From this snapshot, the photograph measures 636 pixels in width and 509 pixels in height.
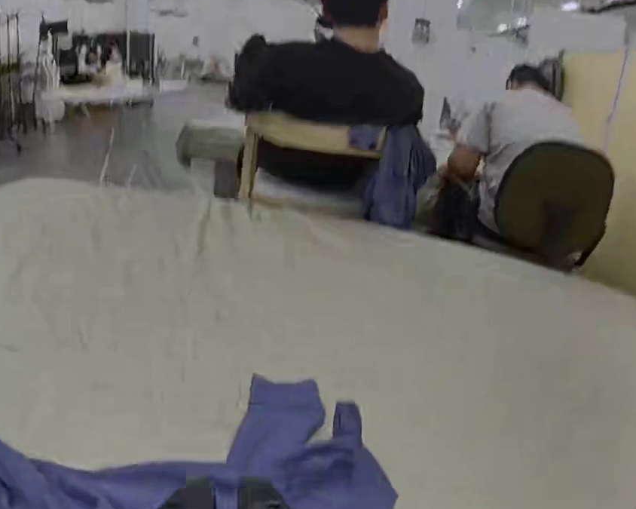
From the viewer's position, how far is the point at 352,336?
0.64 meters

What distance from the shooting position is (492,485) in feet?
1.38

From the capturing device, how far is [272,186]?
1.42 meters

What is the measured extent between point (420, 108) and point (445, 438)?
982 millimetres

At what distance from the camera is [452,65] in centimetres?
587.3

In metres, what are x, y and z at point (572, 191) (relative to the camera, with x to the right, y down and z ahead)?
(0.801, -0.209, 1.203)

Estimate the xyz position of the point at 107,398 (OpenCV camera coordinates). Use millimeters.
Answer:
(-244, 168, 438)

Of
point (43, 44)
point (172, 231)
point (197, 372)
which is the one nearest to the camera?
point (197, 372)

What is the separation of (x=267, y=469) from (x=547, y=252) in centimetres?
126.5

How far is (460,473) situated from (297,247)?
56.3 centimetres

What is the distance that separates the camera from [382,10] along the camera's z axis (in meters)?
1.05

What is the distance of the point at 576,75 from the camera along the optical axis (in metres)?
2.46

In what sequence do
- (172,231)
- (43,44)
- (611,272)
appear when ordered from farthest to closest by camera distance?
1. (43,44)
2. (611,272)
3. (172,231)

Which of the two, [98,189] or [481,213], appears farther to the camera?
[481,213]

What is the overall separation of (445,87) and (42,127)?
548.5 cm

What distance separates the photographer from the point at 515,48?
20.021ft

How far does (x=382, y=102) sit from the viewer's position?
1.12 metres

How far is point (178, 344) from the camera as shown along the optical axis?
54.8cm

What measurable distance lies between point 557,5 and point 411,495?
8.03 meters

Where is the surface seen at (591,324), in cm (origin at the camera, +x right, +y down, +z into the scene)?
(59.9, 13.3, 81.2)

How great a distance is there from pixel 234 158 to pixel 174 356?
5.570 ft

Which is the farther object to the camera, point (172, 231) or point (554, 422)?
point (172, 231)

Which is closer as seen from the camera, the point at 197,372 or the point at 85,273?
the point at 197,372
